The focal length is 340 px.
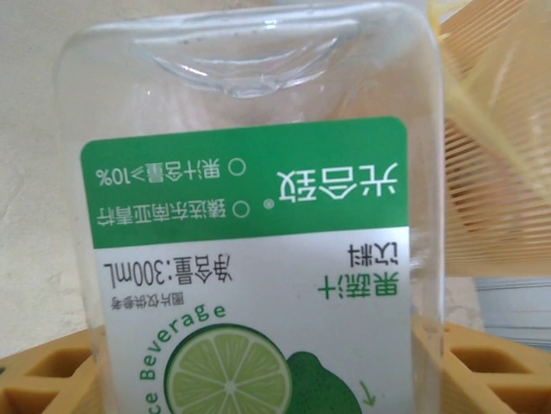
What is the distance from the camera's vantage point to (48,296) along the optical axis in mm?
247

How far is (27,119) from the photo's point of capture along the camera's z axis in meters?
0.268

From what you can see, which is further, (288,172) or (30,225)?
(30,225)

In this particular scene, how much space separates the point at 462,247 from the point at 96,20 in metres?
0.390

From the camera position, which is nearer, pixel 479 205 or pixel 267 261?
pixel 267 261

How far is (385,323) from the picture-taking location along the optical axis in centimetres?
5.6

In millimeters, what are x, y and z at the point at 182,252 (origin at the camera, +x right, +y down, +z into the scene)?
(-15, 8, 55)

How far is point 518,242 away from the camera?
228 mm

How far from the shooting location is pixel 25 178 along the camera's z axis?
25.8cm

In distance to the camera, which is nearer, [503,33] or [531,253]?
[503,33]

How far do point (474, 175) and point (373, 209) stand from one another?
21.2cm

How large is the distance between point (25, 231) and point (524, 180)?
34.3cm

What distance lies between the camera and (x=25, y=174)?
0.848 ft

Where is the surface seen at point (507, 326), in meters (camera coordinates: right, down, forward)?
(0.465, 0.239, 0.655)

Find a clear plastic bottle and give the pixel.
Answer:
(258,216)

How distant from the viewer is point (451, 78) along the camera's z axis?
225mm

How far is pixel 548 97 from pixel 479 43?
2.50 inches

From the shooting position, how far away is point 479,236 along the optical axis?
0.785 feet
